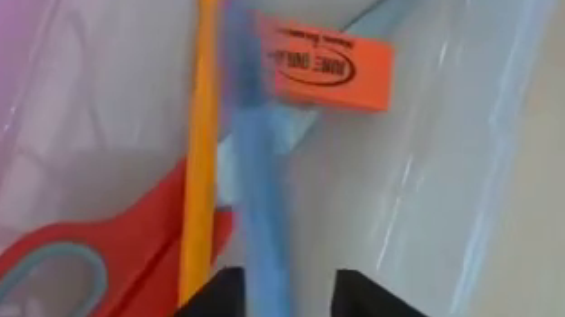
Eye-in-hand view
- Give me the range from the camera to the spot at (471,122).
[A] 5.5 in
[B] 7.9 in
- B
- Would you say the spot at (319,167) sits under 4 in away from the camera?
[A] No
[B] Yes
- A
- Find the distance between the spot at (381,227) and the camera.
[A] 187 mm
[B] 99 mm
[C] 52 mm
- A
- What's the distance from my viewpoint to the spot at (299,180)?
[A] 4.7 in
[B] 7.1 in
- B
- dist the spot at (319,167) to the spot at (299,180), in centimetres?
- 0.8 cm
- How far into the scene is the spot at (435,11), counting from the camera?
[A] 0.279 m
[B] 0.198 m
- B
